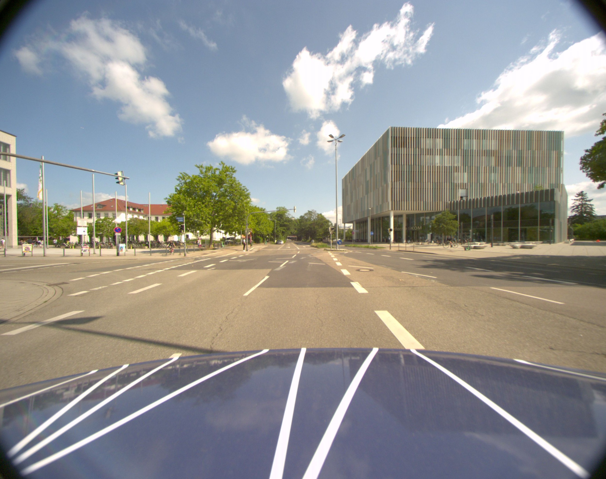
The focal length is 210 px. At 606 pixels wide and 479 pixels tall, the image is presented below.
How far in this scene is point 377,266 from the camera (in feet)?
38.9

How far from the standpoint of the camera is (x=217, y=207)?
27.4m

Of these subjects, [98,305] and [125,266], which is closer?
[98,305]

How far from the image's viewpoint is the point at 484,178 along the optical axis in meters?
52.1

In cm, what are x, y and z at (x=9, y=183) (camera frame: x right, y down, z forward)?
(-4879, -962, 3529)

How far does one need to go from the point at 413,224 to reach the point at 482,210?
48.9 feet

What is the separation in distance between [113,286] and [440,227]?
40.0 m

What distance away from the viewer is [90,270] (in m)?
12.3

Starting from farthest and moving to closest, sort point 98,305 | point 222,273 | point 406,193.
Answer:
1. point 406,193
2. point 222,273
3. point 98,305

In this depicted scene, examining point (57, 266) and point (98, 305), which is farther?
point (57, 266)

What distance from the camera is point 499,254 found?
18.9 m

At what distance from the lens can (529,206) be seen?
4106cm

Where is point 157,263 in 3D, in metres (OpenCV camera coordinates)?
(-10.77, 1.57, 15.60)

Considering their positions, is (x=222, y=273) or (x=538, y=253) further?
(x=538, y=253)

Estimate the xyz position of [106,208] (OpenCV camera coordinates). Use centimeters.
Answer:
(-6752, -1154, 7270)

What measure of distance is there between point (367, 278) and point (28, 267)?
68.5ft

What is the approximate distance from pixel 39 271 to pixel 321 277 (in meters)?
16.6

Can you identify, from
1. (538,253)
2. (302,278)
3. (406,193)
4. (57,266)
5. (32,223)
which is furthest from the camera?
(32,223)

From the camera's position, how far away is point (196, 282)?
842 cm

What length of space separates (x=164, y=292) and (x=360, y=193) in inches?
2804

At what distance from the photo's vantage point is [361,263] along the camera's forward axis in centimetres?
1308

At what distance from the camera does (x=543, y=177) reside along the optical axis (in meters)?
53.4

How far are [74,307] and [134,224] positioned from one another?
1742 inches
